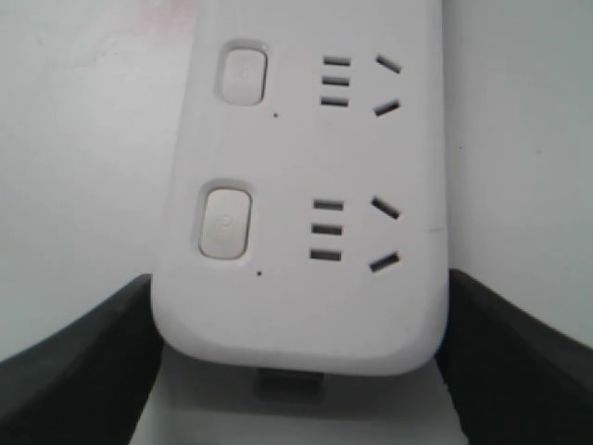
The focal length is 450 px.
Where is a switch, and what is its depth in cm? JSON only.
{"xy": [225, 222], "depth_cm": 10.1}
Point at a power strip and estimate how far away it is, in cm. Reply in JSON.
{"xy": [303, 255], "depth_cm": 9.8}
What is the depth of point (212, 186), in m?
0.103
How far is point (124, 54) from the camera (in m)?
0.155
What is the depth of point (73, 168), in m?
0.142
